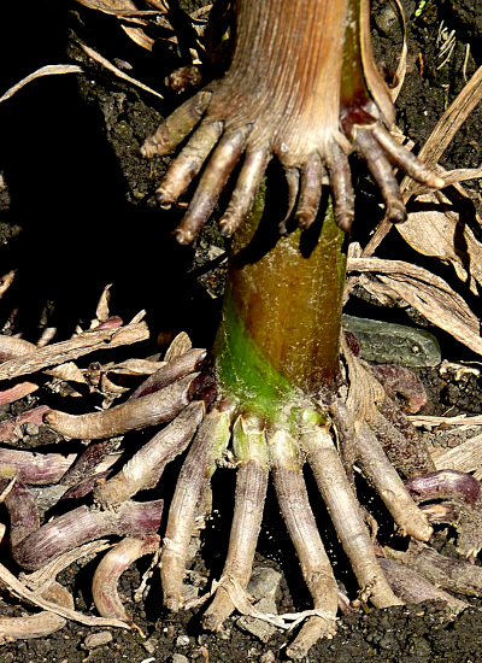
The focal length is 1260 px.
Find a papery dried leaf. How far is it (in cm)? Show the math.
Pixel: (116, 69)
Opposite edges: (80, 45), (163, 98)
Size in the image = √((163 − 80)² + (98 − 45)²) = 98 px
Actual size ≈ 2.6 cm
Depth = focal length × actual size ÷ size in the image = 1260 × 2.6 ÷ 98 = 33.4 cm
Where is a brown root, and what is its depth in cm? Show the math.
Pixel: (242, 518)
Opposite edges: (218, 627), (254, 422)
Size in the image = √((254 − 218)² + (627 − 422)²) = 208 px
Actual size ≈ 5.2 cm
Depth = focal length × actual size ÷ size in the image = 1260 × 5.2 ÷ 208 = 31.5 cm
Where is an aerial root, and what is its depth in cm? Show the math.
Pixel: (304, 538)
Opposite edges: (282, 429), (321, 637)
Size in the image = √((321 − 282)² + (637 − 429)²) = 212 px
Actual size ≈ 5.2 cm
Depth = focal length × actual size ÷ size in the image = 1260 × 5.2 ÷ 212 = 30.9 cm
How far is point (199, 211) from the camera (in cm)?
26.9
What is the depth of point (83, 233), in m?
0.40
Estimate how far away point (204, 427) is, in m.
0.32
